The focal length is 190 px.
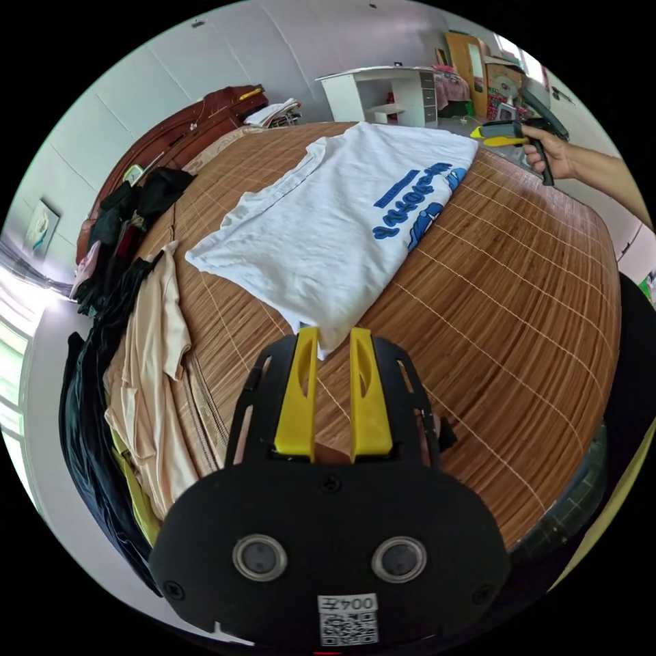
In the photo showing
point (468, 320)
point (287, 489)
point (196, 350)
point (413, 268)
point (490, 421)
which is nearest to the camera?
point (287, 489)

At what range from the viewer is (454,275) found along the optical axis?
18.6 centimetres

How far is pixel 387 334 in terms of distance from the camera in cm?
18.7

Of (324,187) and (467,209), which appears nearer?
(467,209)

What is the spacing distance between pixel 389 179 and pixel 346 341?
0.302 metres

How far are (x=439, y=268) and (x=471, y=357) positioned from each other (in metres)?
0.105

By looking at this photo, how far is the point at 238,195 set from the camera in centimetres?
42.7

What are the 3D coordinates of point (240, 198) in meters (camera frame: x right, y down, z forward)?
(-0.247, -0.368, 0.412)

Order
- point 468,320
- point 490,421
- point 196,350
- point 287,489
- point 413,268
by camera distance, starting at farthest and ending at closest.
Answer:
point 196,350
point 413,268
point 468,320
point 490,421
point 287,489

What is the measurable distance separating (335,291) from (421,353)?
115 millimetres

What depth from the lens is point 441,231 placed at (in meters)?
0.210

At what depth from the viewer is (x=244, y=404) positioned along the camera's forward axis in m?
0.074

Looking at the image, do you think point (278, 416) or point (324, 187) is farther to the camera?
point (324, 187)

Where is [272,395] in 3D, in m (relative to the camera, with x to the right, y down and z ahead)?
(-0.025, 0.026, 0.077)

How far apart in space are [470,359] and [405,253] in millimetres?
138

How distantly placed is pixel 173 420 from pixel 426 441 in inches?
13.79

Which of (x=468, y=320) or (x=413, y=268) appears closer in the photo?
(x=468, y=320)

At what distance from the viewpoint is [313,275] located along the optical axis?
9.18 inches

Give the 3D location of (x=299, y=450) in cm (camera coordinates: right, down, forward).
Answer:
(-1.1, 4.0, 6.0)

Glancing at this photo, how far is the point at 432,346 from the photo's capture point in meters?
0.169

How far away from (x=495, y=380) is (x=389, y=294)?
13.9 cm

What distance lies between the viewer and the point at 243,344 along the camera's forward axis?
240 millimetres

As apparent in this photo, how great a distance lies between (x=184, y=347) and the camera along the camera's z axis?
0.854 ft
